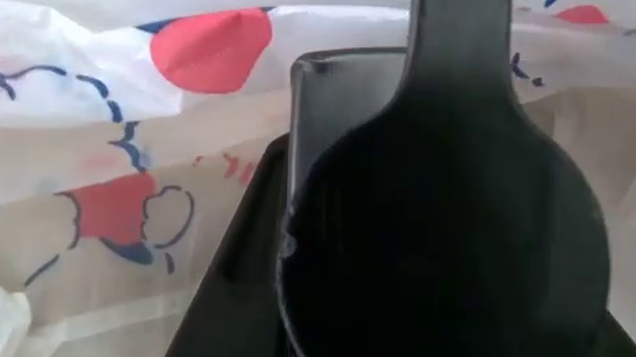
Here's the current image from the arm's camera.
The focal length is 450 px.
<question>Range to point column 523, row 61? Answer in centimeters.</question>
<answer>9.9 cm</answer>
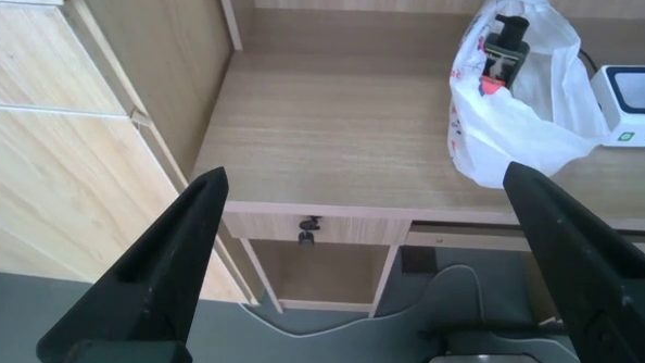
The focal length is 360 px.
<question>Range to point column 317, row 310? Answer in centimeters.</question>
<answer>110.5 cm</answer>
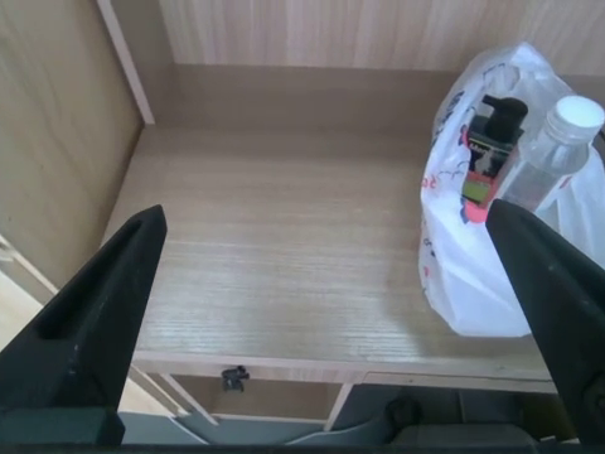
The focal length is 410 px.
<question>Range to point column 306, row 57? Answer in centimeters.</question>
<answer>67.5 cm</answer>
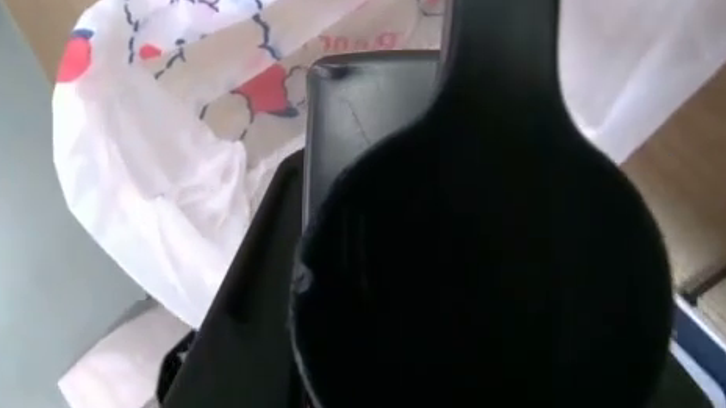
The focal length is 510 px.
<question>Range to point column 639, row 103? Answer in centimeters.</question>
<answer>20.6 cm</answer>
